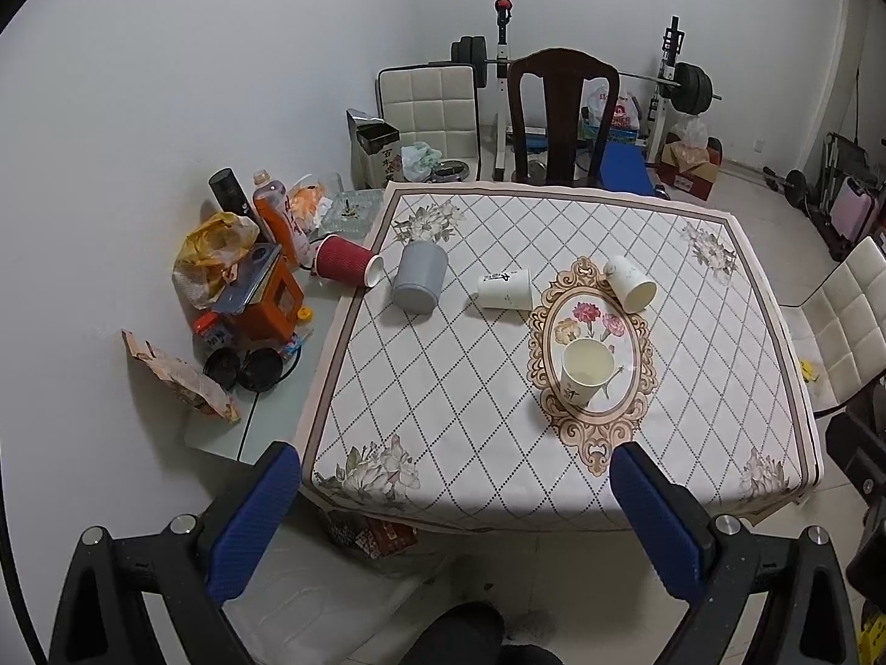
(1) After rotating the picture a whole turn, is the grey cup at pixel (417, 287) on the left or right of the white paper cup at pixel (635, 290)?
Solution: left
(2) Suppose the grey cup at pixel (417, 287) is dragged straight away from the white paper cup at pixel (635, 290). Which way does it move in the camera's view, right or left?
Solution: left
